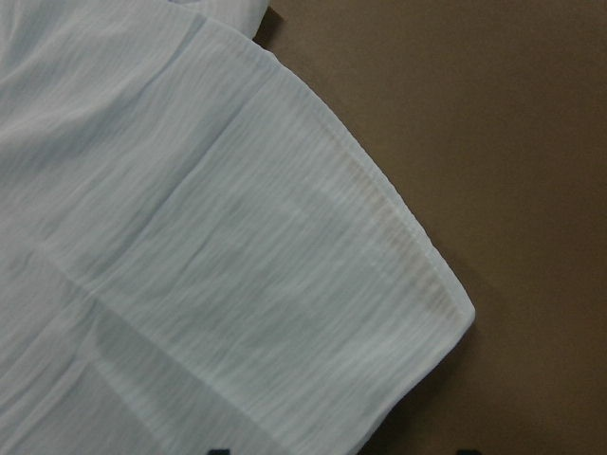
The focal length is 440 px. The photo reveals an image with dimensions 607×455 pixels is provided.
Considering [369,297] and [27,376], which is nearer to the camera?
[369,297]

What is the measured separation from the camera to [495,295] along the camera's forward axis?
0.19 metres

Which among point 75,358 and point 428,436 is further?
point 75,358

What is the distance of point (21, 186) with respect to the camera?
0.821ft

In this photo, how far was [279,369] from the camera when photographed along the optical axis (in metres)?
0.20

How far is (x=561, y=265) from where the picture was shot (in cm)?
18.8

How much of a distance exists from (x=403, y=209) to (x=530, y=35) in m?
0.11

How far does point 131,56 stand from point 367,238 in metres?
0.18

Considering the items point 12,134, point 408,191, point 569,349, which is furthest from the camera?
point 12,134

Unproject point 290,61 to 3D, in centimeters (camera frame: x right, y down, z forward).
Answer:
(-0.8, -9.2, 24.5)

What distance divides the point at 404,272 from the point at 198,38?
0.583 ft

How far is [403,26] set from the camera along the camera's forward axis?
23.6cm

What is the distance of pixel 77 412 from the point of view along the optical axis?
0.21m

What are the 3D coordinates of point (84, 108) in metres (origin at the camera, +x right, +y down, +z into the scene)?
(-0.129, -0.069, 0.256)

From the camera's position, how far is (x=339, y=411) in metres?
0.19

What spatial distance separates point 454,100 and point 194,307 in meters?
0.17

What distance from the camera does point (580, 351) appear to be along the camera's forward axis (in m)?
0.18

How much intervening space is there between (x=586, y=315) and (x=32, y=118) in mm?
307

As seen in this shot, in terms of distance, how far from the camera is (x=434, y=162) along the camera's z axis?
0.695 ft

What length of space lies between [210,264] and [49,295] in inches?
3.54

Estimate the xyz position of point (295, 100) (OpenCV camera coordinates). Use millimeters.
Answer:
(-5, -67, 233)

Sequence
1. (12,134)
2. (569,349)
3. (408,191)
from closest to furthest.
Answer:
(569,349) → (408,191) → (12,134)

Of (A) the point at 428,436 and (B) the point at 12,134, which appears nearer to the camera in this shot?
(A) the point at 428,436
